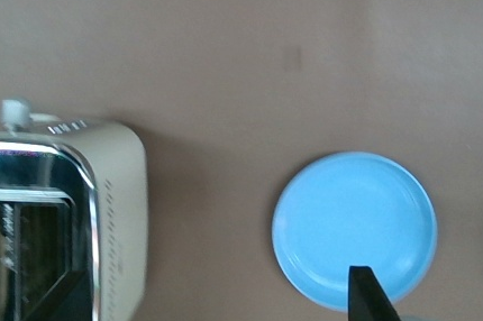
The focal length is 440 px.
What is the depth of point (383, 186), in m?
0.54
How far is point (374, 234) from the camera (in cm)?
54.3
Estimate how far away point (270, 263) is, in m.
0.56
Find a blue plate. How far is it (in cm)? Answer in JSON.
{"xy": [353, 209], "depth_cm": 54.1}
